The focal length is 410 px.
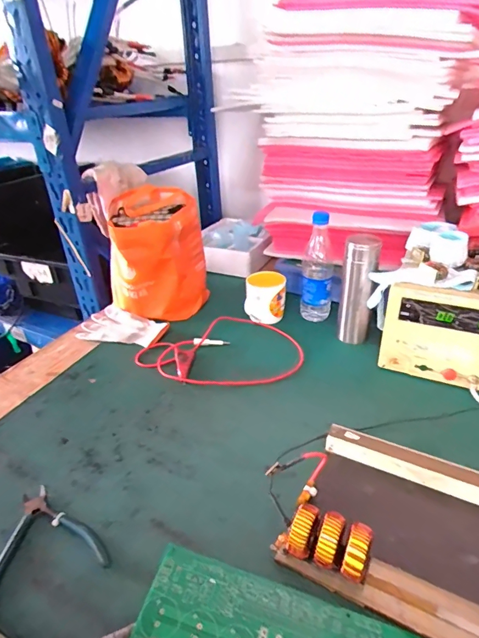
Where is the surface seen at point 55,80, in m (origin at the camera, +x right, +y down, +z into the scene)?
(-0.330, -0.429, 0.728)

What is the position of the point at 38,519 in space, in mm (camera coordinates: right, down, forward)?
(-243, 242, 489)

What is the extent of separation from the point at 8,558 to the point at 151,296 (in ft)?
1.72

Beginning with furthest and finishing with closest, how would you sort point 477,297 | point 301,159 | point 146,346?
point 301,159, point 146,346, point 477,297

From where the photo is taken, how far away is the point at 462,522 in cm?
46.7

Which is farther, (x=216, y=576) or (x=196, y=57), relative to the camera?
(x=196, y=57)

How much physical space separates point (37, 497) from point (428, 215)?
883 mm

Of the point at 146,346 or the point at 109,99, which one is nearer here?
the point at 146,346

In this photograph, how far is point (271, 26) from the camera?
0.81m

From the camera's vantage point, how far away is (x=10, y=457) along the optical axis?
57.4cm

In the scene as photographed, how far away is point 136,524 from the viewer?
49.3 cm

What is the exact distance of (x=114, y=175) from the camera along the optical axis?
91.2cm

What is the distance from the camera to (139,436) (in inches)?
23.97

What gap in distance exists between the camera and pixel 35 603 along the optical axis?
1.340ft

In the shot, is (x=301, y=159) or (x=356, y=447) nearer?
(x=356, y=447)

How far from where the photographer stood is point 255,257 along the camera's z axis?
3.395ft

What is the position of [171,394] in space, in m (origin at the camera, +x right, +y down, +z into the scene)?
(-0.115, 0.127, 0.679)

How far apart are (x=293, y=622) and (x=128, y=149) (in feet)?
3.45

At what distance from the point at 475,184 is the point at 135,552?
2.730 feet

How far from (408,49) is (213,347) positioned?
670mm

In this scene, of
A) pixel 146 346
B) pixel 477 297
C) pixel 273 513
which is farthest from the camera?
pixel 146 346

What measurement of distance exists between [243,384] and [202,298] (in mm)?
295

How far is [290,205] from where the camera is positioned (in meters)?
1.02
